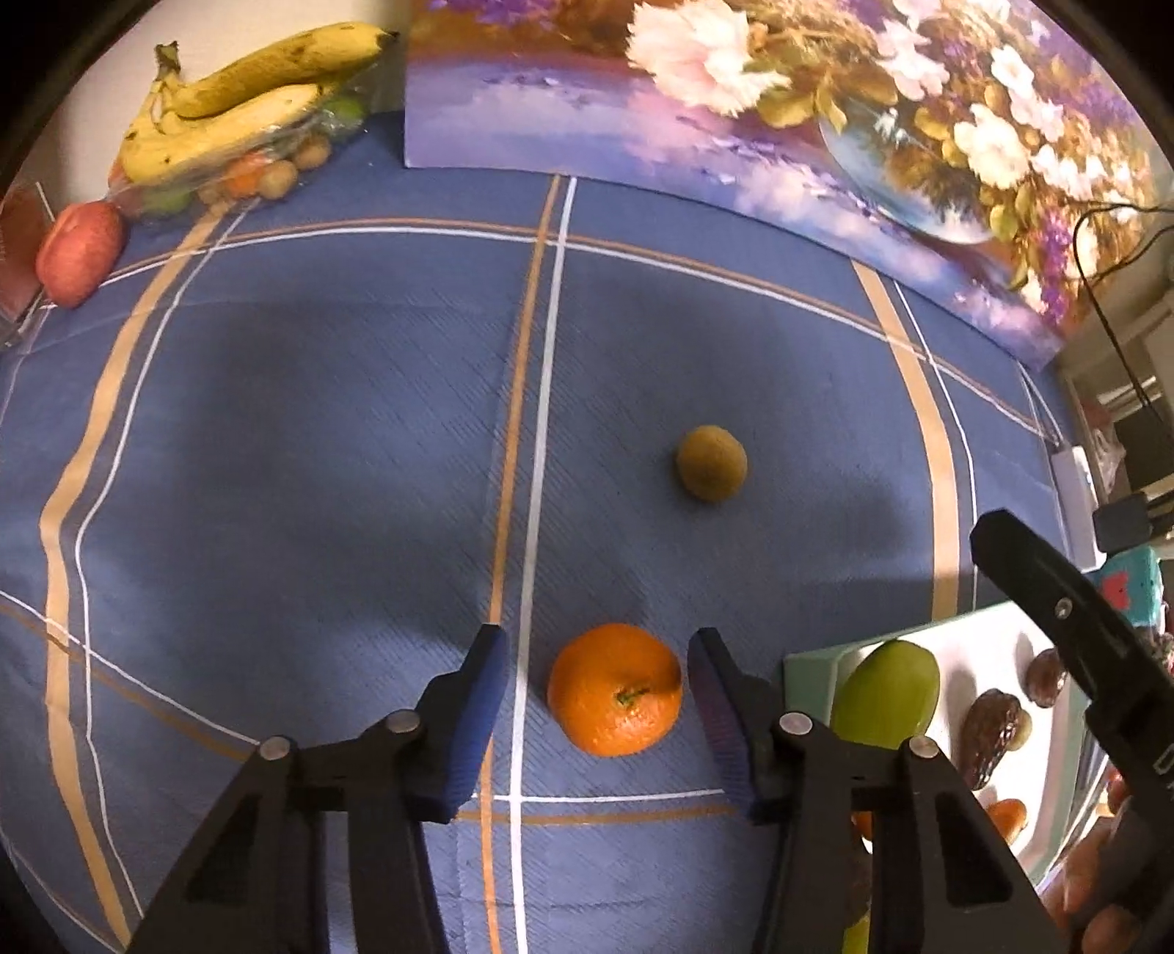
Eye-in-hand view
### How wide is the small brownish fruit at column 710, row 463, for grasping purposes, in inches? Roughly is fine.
I'd say 1in.

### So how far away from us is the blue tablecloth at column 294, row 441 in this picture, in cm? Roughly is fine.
The blue tablecloth at column 294, row 441 sits about 13cm away.

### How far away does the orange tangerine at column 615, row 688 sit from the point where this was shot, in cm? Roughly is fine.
Approximately 11cm.

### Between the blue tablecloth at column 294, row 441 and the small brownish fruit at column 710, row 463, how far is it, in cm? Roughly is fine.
The distance is about 15cm.

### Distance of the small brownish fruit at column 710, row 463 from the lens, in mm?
Roughly 142mm.

